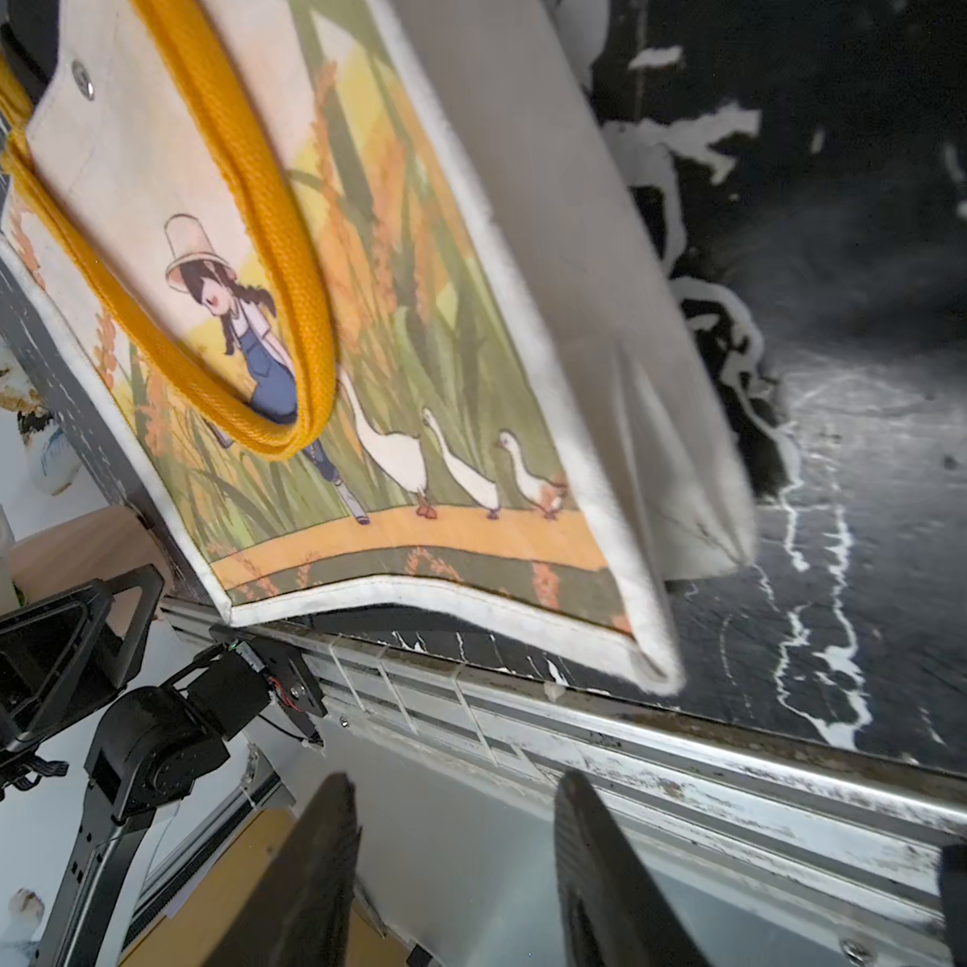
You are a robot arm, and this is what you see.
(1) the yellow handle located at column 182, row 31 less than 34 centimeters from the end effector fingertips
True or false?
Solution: True
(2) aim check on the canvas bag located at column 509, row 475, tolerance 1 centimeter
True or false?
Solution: False
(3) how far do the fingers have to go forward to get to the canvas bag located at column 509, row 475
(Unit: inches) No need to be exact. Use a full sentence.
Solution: In the pointing direction, the distance still to close between the jaws and the canvas bag located at column 509, row 475 is 3 inches.
